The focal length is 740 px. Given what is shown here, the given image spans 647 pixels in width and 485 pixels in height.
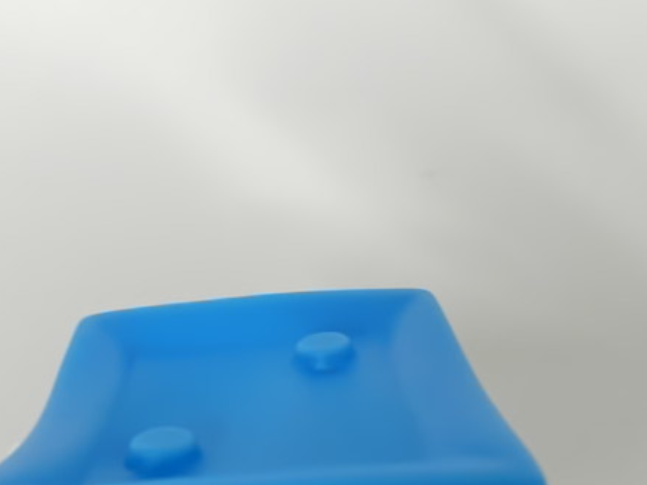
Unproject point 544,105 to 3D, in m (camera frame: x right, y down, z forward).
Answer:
(0.061, -0.038, 0.215)

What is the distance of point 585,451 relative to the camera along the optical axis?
0.244 m

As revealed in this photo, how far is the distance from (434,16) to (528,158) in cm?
4.8

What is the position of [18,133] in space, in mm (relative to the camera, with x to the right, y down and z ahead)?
(-85, -31, 206)

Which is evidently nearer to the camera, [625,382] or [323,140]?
[323,140]

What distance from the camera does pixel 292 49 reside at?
206mm

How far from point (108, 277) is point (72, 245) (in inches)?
0.55

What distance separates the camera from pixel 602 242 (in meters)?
0.227

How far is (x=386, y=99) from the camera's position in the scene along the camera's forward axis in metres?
0.212

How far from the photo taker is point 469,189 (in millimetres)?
220

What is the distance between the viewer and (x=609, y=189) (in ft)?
0.731

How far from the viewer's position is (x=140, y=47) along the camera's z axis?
20.3 cm

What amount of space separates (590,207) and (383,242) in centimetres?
6.0

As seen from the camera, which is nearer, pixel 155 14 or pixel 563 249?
pixel 155 14

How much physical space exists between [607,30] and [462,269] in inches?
2.98

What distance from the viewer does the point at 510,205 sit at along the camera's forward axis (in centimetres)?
22.2

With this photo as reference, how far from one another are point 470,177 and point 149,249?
3.77 inches

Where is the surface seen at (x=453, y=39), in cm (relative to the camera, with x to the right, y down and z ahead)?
(3.5, -5.5, 20.9)

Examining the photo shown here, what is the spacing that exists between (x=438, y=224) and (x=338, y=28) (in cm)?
6.3

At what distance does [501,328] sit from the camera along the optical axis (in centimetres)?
23.1
